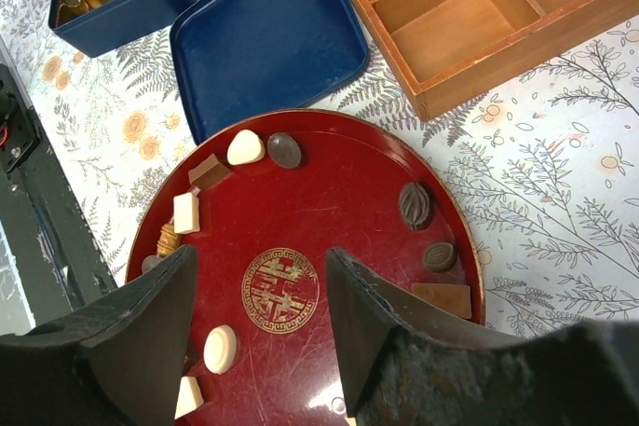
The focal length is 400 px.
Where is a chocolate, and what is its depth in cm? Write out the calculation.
Pixel: (414, 198)
Endpoints: (414, 183), (414, 229)
Apparent size = 229 - 183 = 46 px
Physical size: about 3.4 cm
Depth = focal length * physical size / apparent size = 400 * 3.4 / 46 = 29.6 cm
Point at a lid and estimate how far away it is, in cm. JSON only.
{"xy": [268, 41], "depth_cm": 40.3}
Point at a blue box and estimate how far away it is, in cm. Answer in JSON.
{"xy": [144, 10], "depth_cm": 45.5}
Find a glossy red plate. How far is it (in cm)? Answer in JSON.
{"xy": [282, 213], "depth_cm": 34.9}
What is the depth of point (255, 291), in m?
0.343
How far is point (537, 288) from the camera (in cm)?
25.8
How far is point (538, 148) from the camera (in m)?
0.275
